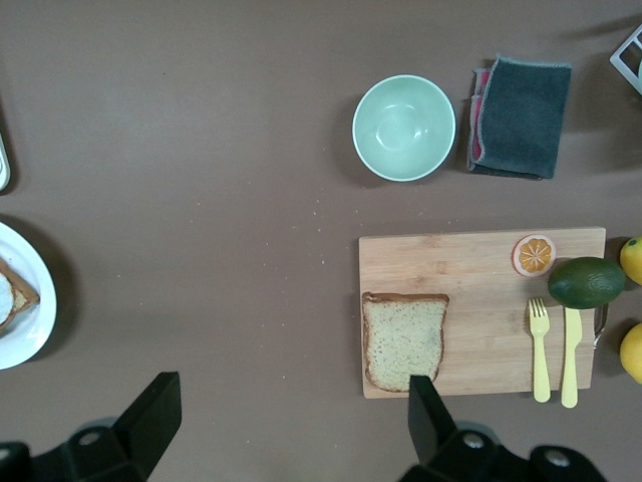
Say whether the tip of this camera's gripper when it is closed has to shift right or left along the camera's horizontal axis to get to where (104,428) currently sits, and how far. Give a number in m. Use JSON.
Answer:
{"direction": "left", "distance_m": 0.052}

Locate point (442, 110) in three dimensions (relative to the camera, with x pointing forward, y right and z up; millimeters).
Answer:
(452, 140, 154)

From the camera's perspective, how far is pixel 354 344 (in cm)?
56.1

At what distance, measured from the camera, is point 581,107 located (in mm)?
492

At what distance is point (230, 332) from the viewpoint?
1.835ft

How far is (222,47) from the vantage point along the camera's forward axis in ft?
1.590

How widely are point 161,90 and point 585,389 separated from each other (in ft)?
2.384

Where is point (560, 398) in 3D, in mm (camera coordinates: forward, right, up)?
(569, 350, -230)

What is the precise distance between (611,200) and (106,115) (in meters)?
0.676

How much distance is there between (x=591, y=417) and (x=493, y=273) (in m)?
0.283

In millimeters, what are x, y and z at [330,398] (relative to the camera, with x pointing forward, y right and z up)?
(577, 11, -232)

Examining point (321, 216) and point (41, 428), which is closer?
point (321, 216)

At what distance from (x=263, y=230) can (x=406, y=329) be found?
235mm

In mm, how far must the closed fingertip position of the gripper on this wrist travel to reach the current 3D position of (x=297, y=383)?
436

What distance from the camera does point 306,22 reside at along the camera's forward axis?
1.566 ft

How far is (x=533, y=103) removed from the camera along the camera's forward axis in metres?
0.473

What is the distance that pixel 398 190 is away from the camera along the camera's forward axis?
1.693 feet

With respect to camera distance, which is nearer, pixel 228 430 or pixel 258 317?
pixel 258 317

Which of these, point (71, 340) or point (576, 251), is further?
point (71, 340)

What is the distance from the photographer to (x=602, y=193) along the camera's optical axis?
0.511m

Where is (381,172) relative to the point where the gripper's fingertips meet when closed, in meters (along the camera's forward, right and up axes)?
(0.305, 0.081, 0.144)

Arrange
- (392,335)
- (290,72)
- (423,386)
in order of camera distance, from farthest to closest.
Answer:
(392,335)
(290,72)
(423,386)

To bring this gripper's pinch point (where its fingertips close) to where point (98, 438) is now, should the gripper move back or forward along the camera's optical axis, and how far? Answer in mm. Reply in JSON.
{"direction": "back", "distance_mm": 57}

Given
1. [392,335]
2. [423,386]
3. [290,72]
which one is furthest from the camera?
[392,335]

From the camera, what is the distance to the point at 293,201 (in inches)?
20.51

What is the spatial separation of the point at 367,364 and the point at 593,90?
18.25 inches

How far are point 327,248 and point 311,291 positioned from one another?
0.066 m
